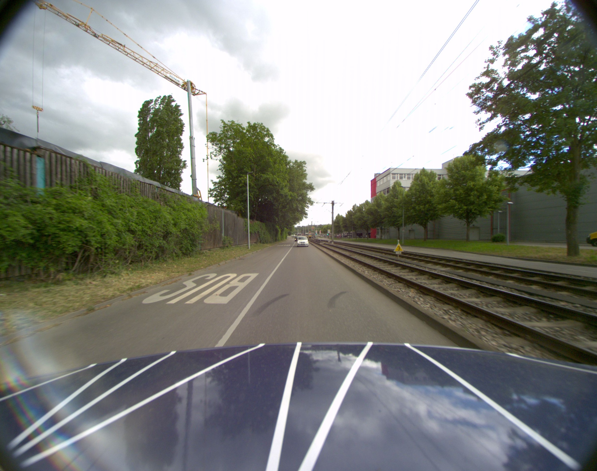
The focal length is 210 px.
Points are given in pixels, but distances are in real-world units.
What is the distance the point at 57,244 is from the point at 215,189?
3644cm

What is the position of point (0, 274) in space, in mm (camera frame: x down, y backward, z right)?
(737, -4195, -5985)

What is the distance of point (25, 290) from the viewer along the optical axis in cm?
479

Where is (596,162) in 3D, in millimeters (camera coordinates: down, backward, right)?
(-4962, -13829, 19610)

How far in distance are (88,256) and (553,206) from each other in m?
41.4

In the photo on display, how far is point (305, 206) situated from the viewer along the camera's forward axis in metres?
42.5

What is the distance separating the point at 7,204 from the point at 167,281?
4.03 metres

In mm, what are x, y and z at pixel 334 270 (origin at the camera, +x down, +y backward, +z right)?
(1555, -10107, 1689)

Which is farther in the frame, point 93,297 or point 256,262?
point 256,262

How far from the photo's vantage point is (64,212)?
481 centimetres

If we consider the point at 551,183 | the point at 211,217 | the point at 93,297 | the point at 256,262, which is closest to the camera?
the point at 93,297

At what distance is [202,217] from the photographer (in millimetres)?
12154

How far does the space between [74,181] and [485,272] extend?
1479 cm

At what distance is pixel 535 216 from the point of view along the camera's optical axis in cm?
2696

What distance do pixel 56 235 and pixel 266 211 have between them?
30.5m

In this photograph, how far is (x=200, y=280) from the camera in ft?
26.9

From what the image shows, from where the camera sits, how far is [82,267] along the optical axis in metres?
5.71

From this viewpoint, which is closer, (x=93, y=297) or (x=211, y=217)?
(x=93, y=297)

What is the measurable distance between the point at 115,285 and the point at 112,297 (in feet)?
3.52

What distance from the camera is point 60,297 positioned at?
16.0 ft

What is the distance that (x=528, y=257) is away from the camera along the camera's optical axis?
48.3 feet

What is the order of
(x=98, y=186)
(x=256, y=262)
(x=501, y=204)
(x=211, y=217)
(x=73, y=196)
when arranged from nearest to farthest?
(x=73, y=196), (x=98, y=186), (x=256, y=262), (x=211, y=217), (x=501, y=204)
